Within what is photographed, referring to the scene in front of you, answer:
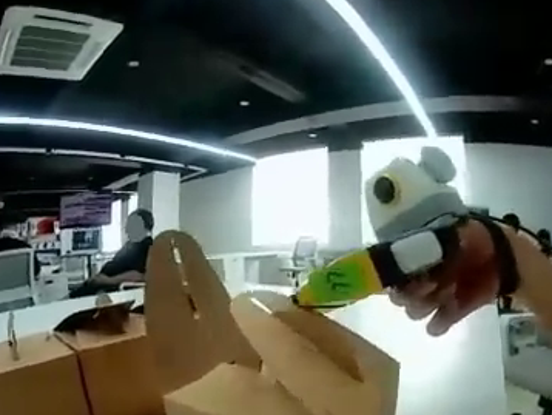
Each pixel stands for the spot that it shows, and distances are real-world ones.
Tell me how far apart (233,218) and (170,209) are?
1.316 meters

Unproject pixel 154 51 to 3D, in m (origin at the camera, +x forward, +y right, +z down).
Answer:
(2.662, -1.114, -1.525)

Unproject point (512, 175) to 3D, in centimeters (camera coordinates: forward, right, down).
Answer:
(363.5, 318.1, -67.4)

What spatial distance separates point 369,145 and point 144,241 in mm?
3595

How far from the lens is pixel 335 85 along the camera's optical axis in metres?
3.652

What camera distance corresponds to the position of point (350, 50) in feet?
9.496

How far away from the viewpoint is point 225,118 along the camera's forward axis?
448.6 centimetres

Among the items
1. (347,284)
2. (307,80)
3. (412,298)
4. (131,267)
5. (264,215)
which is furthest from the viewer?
(264,215)

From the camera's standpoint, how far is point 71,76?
2.309 metres

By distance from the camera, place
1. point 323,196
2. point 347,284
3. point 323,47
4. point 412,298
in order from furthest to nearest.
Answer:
point 323,196
point 323,47
point 412,298
point 347,284

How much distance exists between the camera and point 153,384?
0.770 ft

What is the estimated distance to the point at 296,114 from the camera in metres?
4.522

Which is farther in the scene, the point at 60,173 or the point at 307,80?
the point at 60,173

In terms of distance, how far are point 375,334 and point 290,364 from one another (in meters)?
0.422

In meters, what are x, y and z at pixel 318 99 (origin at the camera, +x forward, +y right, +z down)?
(4.028, 0.510, -1.416)

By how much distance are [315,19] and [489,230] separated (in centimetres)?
275.0

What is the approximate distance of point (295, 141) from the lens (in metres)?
5.349

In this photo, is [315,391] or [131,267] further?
[131,267]

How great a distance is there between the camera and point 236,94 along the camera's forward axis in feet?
12.569

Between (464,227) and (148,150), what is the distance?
5.614 meters

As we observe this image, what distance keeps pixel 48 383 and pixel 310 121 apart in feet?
15.226

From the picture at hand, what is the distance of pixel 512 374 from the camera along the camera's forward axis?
3.317 feet

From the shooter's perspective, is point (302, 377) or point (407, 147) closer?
point (302, 377)
